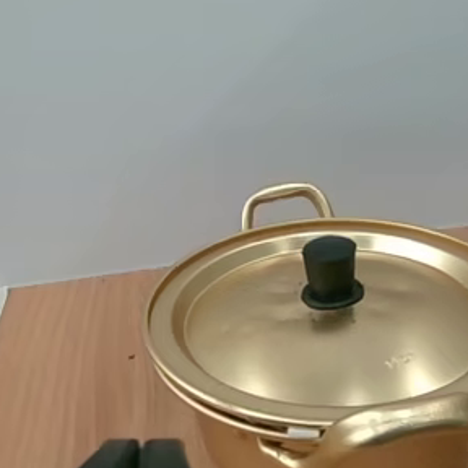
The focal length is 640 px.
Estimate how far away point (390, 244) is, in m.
0.335
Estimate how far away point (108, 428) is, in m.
0.346
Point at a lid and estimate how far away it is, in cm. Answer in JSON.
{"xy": [306, 320], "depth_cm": 27.1}
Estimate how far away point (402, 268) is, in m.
0.307
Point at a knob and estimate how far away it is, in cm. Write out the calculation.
Position in the image: (330, 288)
Opposite edges: (332, 236), (332, 309)
Span in pixels = 309 − 236 = 73 px
Physical span ≈ 3.2 cm
Depth = focal length × physical span / span in pixels = 640 × 3.2 / 73 = 28.1 cm
